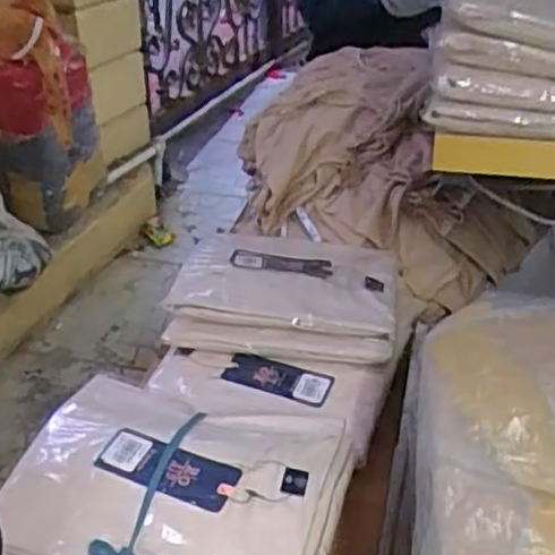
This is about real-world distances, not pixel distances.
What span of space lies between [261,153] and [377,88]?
199 millimetres

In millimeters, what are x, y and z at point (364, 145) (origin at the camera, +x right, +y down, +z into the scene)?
(116, -176, 1029)

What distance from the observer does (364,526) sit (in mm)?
692

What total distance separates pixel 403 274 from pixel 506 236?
16.1 centimetres

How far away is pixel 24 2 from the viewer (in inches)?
65.26

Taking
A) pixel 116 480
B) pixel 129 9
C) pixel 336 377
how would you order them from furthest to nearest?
1. pixel 129 9
2. pixel 336 377
3. pixel 116 480

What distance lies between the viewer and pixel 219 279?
89.8cm

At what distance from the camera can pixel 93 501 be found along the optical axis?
0.617 metres

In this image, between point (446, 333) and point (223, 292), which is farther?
point (223, 292)

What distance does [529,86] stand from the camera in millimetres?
673

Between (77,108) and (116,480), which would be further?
(77,108)

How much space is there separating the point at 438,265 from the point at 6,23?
1098 mm

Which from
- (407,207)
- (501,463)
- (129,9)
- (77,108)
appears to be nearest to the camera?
(501,463)

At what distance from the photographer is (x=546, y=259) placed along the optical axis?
126.8 cm

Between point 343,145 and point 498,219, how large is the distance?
0.231 meters

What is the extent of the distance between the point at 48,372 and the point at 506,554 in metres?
1.316

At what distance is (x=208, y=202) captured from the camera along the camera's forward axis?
224.3 cm

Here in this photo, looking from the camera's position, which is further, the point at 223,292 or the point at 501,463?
the point at 223,292

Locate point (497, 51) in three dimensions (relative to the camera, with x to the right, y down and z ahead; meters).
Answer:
(0.189, -0.194, 0.663)

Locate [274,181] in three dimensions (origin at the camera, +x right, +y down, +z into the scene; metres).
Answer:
(-0.004, -0.133, 1.071)

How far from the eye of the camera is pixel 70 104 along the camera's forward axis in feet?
5.439

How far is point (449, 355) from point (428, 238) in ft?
1.418

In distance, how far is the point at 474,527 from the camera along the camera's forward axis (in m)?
0.436
